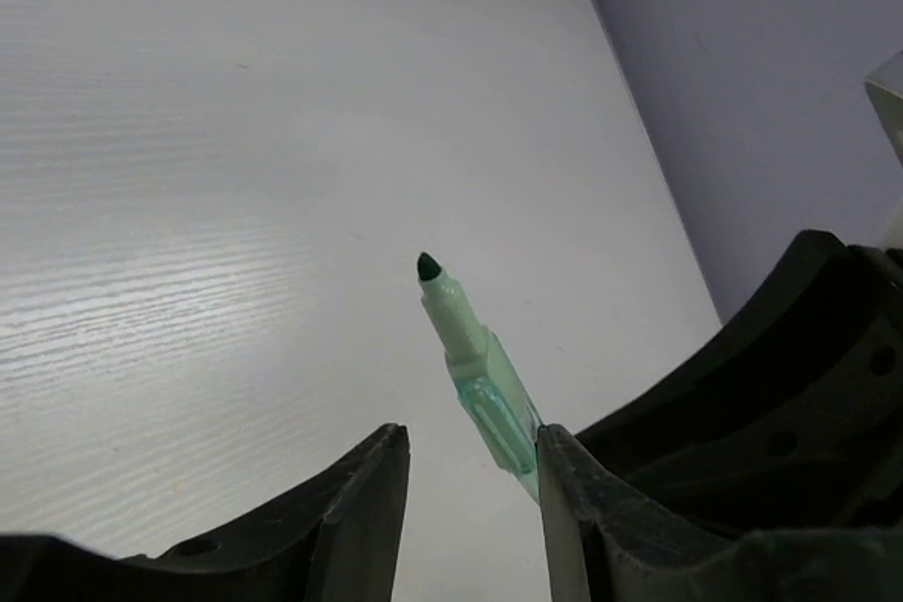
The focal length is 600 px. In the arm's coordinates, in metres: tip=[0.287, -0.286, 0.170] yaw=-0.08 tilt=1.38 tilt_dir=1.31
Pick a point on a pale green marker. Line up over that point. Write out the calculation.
Pale green marker: pixel (495, 399)
Going straight down, the gripper lands at: (231, 518)
Gap right in the picture ≈ 0.010 m
Gap up in the picture ≈ 0.012 m
Picture right, in the arm's axes = (cos(yaw), sin(yaw)) = (cos(-0.08), sin(-0.08)) = (0.997, -0.080)
Picture up, in the arm's axes = (-sin(yaw), cos(yaw)) = (0.080, 0.997)
Move = gap right · picture right + gap up · picture up = 0.010 · (0.997, -0.080) + 0.012 · (0.080, 0.997) = (0.011, 0.011) m
Target = tip + move = (0.287, -0.286) + (0.011, 0.011) = (0.298, -0.275) m
Length of the move = √(0.011² + 0.011²) = 0.016 m
Lined up already (within 0.02 m)? 0.016 < 0.02, so yes
